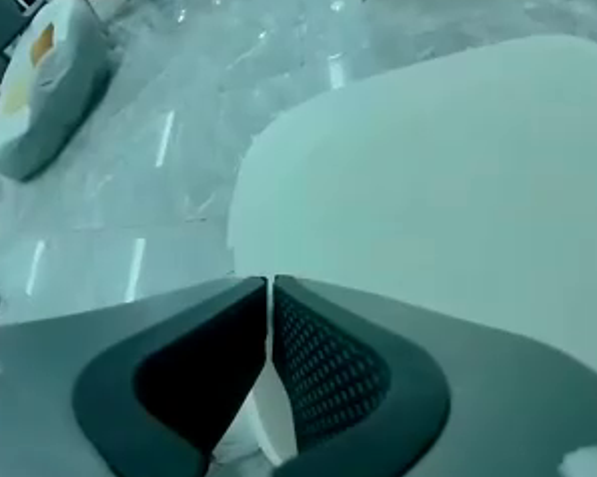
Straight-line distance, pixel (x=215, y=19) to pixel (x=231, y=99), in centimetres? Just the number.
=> 50.9
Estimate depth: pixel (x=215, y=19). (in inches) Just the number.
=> 36.9
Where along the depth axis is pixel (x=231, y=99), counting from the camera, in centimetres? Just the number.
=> 77.1
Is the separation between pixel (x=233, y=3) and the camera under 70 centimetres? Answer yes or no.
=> No
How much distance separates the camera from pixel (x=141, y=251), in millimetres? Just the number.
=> 732
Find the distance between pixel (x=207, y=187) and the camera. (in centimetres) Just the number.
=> 71.3
